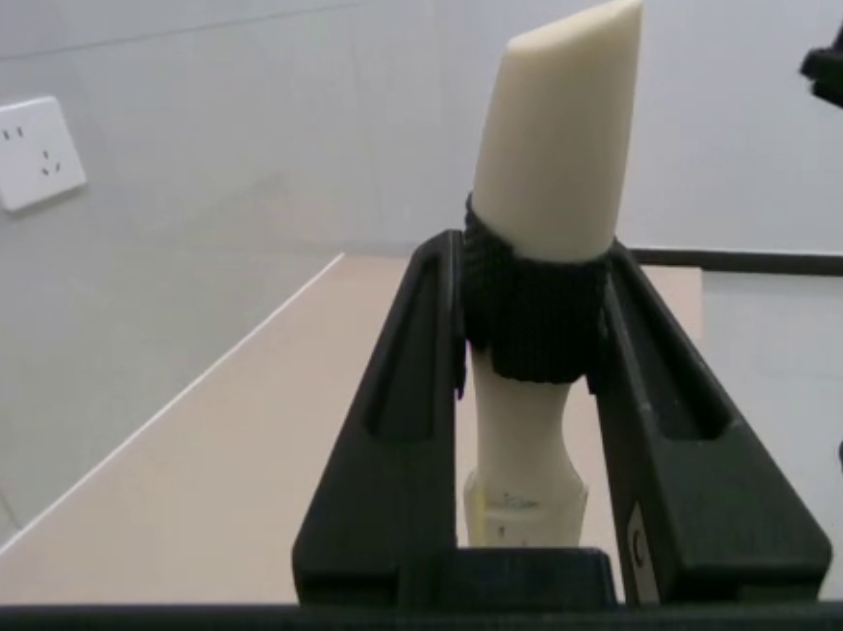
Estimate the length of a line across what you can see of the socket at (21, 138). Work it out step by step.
Real span ≈ 7.7 cm
Endpoints: (8, 104), (45, 199)
Span in the image = √((45 - 8)² + (199 - 104)²) = 102 px
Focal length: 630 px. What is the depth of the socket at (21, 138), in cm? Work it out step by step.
Depth = focal length × real span / span in the image = 630 × 7.7 / 102 = 47.6 cm
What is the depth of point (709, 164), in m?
2.02
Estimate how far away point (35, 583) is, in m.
0.49
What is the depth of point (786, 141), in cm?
196.2
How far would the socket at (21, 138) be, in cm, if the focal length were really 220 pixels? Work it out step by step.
Depth = focal length × real span / span in the image = 220 × 7.7 / 102 = 16.6 cm
